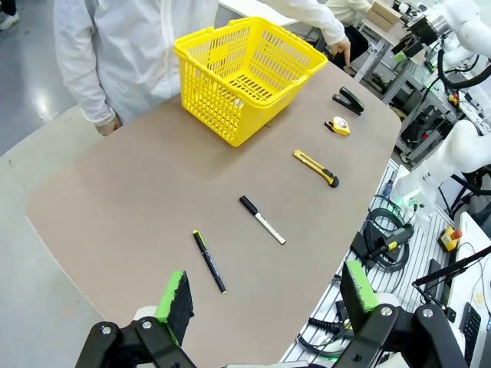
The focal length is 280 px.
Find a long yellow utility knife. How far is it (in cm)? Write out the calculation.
Location: (333, 182)
Endpoints: (296, 150), (338, 185)
Apparent size = √((338 - 296)² + (185 - 150)²) = 55 px
Real size ≈ 14.6 cm
Distance = focal length × real size / apparent size = 280 × 14.6 / 55 = 74.3 cm
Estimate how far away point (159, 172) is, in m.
0.581
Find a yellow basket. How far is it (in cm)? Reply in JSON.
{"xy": [244, 68], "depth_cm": 82.5}
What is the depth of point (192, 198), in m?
0.578
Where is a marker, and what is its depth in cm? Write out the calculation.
Location: (244, 201)
Endpoints: (241, 196), (283, 243)
Apparent size = √((283 - 241)² + (243 - 196)²) = 63 px
Real size ≈ 13.7 cm
Distance = focal length × real size / apparent size = 280 × 13.7 / 63 = 60.9 cm
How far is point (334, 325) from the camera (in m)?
0.669
